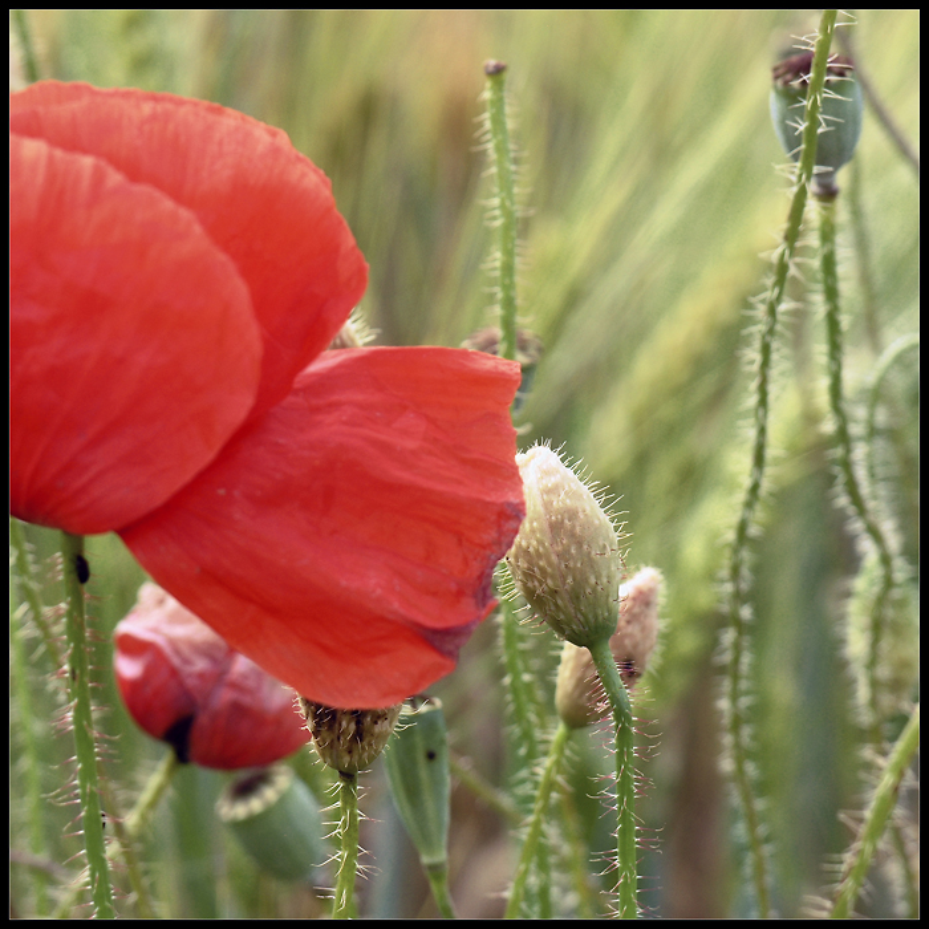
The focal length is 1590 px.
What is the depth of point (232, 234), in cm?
14.6
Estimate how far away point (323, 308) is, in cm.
14.9
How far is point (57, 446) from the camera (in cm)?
14.2
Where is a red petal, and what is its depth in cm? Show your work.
Location: (353, 523)
Opposite edges: (222, 635), (516, 376)
Apparent size = √((516 − 222)² + (635 − 376)²) = 392 px
True size ≈ 3.6 cm
Depth = focal length × true size ÷ apparent size = 1590 × 3.6 ÷ 392 = 14.6 cm
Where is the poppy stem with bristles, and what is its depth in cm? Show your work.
Location: (85, 731)
Opposite edges: (67, 532), (101, 917)
Apparent size = √((101 − 67)² + (917 − 532)²) = 386 px
True size ≈ 3.7 cm
Depth = focal length × true size ÷ apparent size = 1590 × 3.7 ÷ 386 = 15.2 cm
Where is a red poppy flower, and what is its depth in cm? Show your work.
Location: (244, 396)
Opposite edges: (21, 93), (446, 672)
Apparent size = √((446 − 21)² + (672 − 93)²) = 718 px
True size ≈ 6.4 cm
Depth = focal length × true size ÷ apparent size = 1590 × 6.4 ÷ 718 = 14.2 cm
